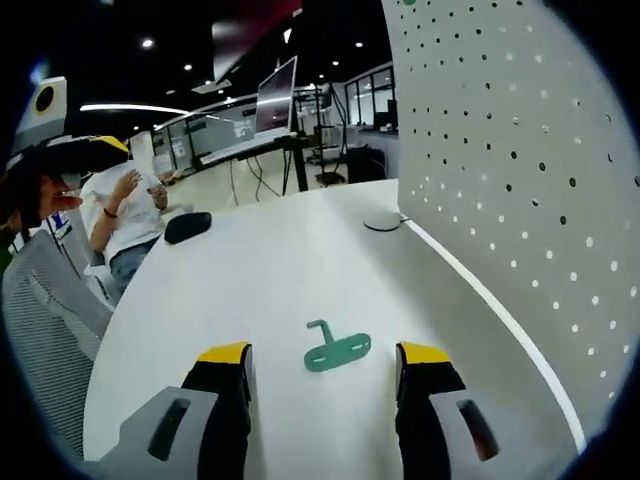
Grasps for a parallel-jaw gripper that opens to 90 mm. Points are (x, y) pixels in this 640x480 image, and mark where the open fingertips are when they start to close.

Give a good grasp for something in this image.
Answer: [[331, 340], [346, 376]]

